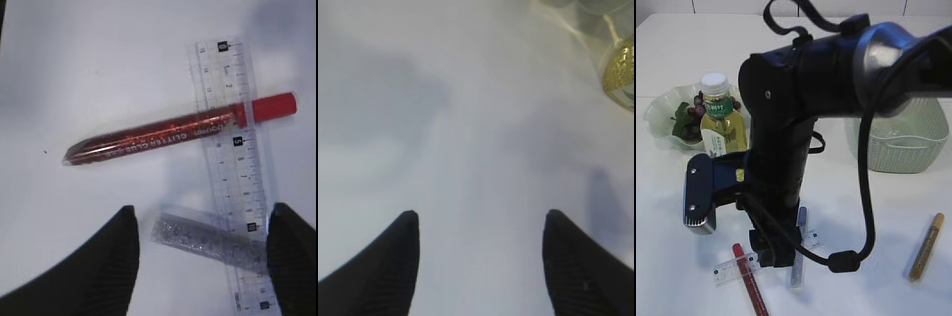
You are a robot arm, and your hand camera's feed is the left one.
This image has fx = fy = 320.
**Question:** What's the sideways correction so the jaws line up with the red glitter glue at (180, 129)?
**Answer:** Left 1.1 cm

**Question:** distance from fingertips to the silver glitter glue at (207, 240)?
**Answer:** Approx. 7.7 cm

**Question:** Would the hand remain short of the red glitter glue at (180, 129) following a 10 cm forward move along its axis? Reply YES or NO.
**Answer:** NO

